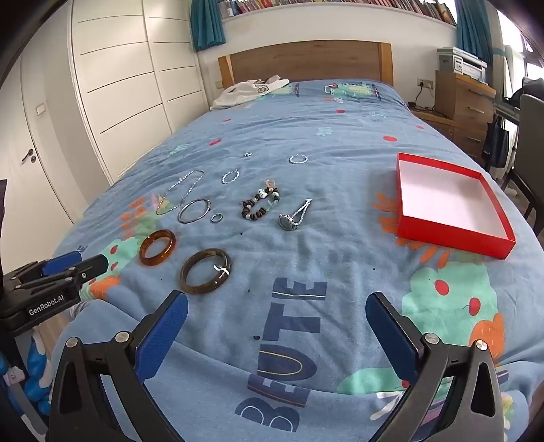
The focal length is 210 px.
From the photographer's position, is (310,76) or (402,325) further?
(310,76)

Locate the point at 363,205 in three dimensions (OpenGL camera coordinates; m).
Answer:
(0.131, 0.040, -0.297)

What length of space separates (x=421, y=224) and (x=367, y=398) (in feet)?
0.679

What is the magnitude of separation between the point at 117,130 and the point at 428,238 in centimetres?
153.9

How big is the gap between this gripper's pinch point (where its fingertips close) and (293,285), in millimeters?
104

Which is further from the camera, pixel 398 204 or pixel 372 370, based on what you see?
pixel 398 204

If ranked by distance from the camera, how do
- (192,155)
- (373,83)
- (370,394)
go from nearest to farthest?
(370,394)
(192,155)
(373,83)

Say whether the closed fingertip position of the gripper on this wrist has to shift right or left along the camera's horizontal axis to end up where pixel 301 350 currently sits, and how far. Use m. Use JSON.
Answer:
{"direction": "right", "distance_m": 0.023}

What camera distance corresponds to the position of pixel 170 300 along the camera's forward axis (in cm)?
9.1

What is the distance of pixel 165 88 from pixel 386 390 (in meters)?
1.978

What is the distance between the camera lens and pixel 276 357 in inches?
7.09

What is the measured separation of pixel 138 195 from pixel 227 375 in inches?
19.68

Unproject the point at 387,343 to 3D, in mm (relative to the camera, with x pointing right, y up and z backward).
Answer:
(50, -50, -76)

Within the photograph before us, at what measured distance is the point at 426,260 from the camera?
213 mm

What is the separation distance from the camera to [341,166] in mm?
391

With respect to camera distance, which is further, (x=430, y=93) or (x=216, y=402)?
(x=430, y=93)

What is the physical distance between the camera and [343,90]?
1120mm

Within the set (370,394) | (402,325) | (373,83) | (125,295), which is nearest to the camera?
(402,325)

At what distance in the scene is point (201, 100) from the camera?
5.746 feet

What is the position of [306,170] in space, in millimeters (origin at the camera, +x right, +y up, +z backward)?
(57, 118, -389)

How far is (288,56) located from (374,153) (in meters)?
1.624

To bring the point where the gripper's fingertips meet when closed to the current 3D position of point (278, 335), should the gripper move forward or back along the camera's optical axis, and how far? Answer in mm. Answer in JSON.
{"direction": "forward", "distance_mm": 64}

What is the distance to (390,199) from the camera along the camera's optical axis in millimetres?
303

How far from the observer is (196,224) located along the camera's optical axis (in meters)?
0.342

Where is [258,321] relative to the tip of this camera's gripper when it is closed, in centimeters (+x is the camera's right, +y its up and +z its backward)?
(-2.1, -5.8, -7.8)

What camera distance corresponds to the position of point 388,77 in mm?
1224

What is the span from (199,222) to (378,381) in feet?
1.127
